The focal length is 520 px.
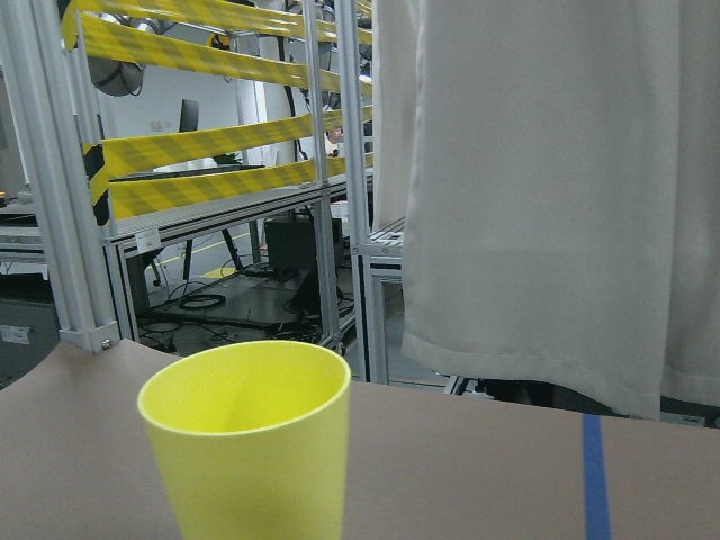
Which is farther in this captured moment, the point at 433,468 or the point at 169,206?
the point at 169,206

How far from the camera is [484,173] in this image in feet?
2.90

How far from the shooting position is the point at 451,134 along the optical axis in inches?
34.64

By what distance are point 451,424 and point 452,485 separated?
57 mm

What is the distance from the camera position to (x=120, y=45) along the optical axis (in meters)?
1.25

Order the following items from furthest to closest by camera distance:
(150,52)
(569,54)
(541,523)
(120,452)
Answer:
(150,52)
(569,54)
(120,452)
(541,523)

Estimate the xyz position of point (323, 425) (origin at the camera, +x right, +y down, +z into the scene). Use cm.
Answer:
(-1.2, 5.1, 17.4)

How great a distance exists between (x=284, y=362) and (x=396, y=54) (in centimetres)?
102.1

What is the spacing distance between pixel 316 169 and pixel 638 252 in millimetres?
1680

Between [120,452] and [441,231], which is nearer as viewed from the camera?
[120,452]

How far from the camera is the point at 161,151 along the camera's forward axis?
137.9 centimetres

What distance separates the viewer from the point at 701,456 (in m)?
0.28

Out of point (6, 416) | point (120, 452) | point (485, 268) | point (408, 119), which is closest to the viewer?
point (120, 452)

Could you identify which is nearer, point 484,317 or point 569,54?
point 569,54

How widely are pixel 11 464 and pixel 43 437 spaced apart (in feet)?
0.09

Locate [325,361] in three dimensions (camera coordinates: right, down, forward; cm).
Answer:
(-1.4, 3.6, 21.3)

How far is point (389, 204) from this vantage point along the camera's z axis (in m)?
1.19

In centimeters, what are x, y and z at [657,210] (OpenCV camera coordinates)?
(42.9, -8.9, 75.2)

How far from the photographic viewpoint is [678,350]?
2.787 feet

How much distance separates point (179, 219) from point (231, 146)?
379 mm

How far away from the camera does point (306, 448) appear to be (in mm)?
170

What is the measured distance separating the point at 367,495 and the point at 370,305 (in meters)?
0.75

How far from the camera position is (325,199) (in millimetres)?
2331
